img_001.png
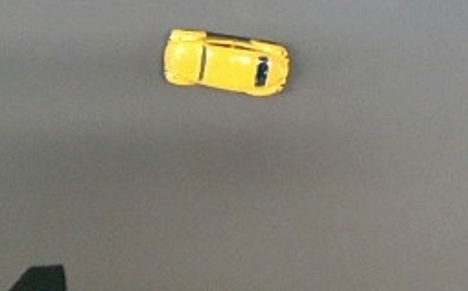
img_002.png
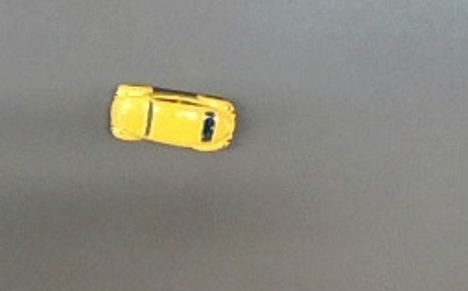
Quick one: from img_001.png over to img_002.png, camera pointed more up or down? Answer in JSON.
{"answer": "up"}

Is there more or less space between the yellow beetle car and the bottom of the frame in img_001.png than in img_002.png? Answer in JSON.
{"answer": "more"}

